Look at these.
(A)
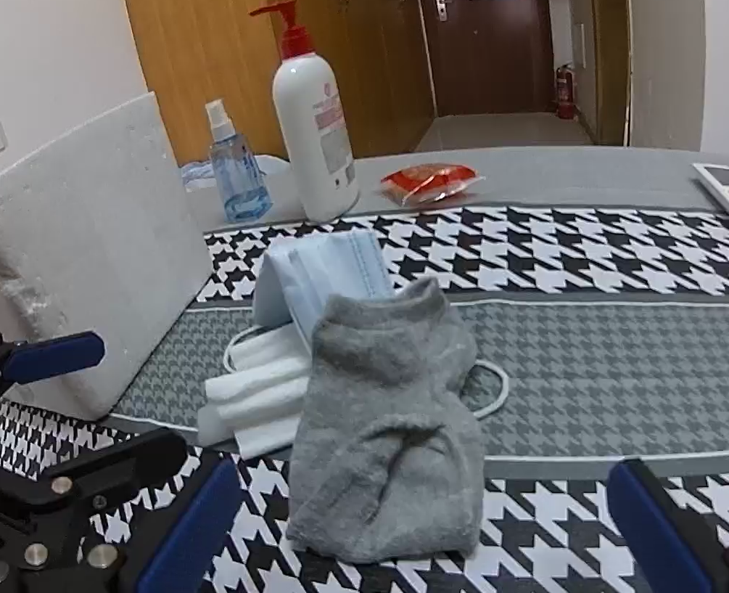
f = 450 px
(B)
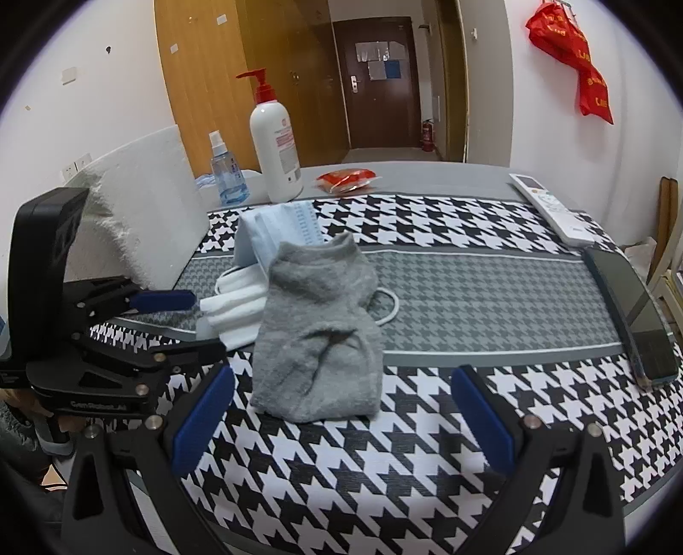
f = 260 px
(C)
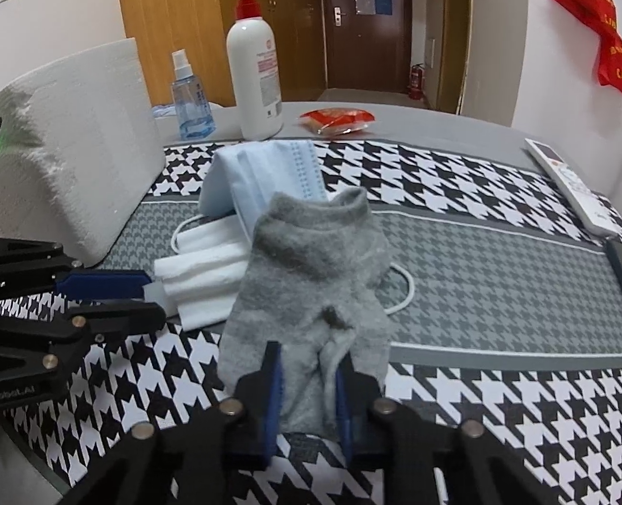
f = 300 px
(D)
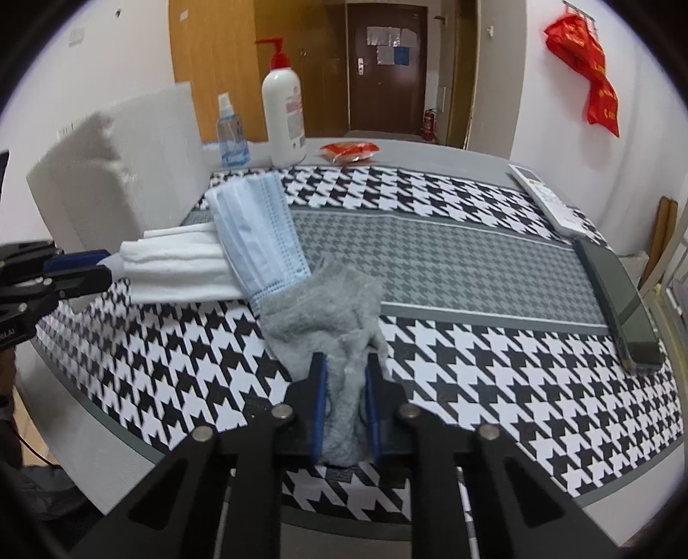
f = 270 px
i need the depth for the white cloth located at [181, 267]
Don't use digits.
One hundred thirty-eight millimetres.
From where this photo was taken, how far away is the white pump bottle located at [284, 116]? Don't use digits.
Two hundred eighty-one millimetres.
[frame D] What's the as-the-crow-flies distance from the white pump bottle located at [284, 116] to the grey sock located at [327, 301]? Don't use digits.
Two hundred eighty millimetres.
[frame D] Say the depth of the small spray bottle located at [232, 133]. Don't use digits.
Three hundred thirty-three millimetres.
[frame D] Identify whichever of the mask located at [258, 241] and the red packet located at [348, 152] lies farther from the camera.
The red packet.
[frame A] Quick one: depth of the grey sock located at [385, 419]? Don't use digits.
One hundred fifty-one millimetres.
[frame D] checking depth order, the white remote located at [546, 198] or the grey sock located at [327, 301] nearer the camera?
The grey sock.
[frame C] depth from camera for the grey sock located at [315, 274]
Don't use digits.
One hundred thirty-three millimetres.
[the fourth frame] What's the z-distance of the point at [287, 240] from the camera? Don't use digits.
One hundred sixty-three millimetres.
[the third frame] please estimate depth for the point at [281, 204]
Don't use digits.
One hundred thirty millimetres.
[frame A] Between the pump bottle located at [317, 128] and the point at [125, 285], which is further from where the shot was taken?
The pump bottle located at [317, 128].
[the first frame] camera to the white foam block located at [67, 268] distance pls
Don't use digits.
Two hundred eighteen millimetres.
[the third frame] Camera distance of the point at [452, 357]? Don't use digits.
One hundred twenty-six millimetres.
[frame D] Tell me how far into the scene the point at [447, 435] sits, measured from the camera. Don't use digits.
Sixty-five millimetres.
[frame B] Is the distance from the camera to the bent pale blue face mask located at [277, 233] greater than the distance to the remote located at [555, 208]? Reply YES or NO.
NO.
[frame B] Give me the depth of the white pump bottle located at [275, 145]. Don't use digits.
Two hundred ninety-one millimetres.
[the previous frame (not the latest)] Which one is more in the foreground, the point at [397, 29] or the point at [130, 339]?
The point at [130, 339].
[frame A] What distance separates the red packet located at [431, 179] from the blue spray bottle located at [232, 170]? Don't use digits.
One hundred ninety-nine millimetres.
